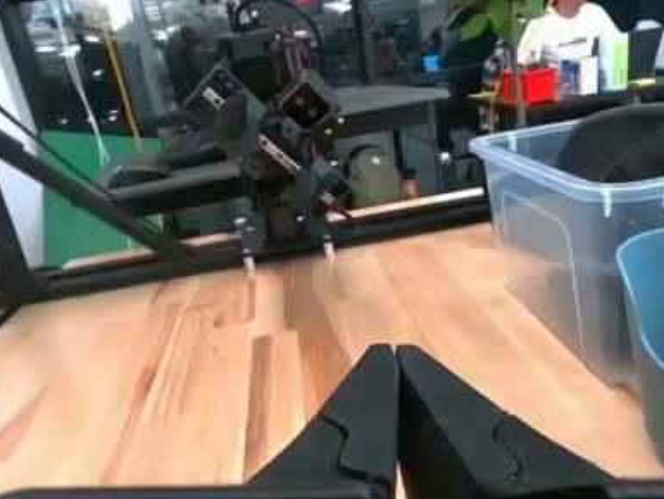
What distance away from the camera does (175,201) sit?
3.716 ft

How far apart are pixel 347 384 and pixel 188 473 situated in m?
0.33

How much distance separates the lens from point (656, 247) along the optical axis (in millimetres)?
326

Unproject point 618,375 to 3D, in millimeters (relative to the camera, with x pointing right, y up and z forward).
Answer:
(201, -88, 385)

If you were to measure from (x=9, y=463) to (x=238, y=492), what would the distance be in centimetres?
47.1

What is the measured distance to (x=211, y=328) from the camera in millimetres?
592

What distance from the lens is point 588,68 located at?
2273mm

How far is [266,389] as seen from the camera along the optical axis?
18.05 inches

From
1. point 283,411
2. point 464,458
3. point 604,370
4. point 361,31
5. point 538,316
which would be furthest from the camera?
point 361,31

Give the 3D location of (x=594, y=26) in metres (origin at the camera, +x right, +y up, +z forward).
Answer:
(1.111, 0.941, 2.373)

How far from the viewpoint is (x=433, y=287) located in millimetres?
599

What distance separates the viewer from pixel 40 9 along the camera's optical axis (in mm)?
3582

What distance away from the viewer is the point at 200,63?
12.186 ft

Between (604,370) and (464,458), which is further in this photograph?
(604,370)

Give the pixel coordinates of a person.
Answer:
(571, 9)

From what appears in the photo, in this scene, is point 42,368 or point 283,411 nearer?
point 283,411

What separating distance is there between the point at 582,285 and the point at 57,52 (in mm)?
3999

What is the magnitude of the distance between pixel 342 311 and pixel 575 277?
9.86 inches
